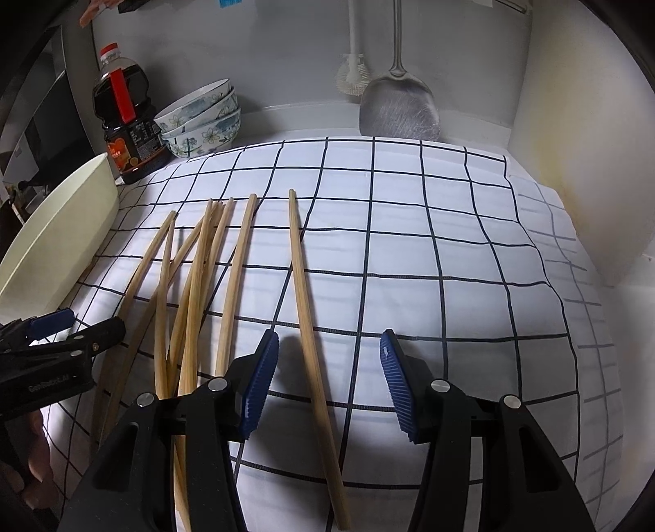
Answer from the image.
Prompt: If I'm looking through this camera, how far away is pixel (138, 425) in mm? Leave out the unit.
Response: 50

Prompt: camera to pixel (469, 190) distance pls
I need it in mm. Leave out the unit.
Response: 195

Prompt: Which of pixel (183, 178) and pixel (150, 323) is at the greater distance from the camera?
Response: pixel (183, 178)

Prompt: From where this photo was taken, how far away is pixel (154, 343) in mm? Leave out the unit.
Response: 122

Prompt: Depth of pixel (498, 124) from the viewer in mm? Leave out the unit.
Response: 266

